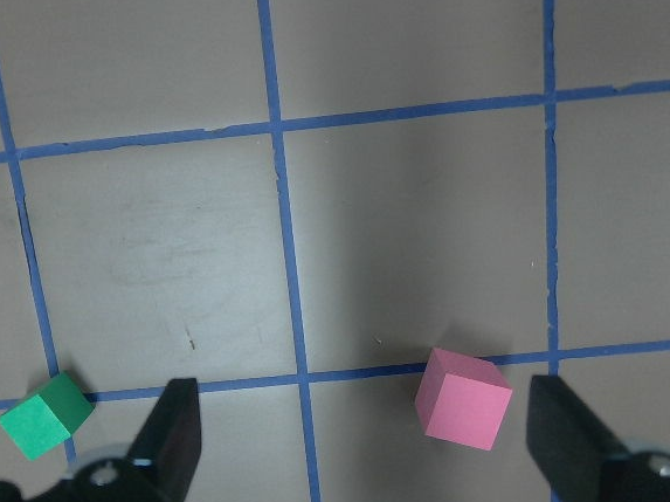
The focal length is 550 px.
Input: Which arrow key, right or left, moves a cursor on this image from the green cube seen at (47, 414) toward the pink cube seen at (463, 398)?
Output: right
Input: If the pink cube seen at (463, 398) rolls and bumps the green cube seen at (47, 414), does the green cube seen at (47, 414) get pushed left or right as the camera sees it?
Output: left
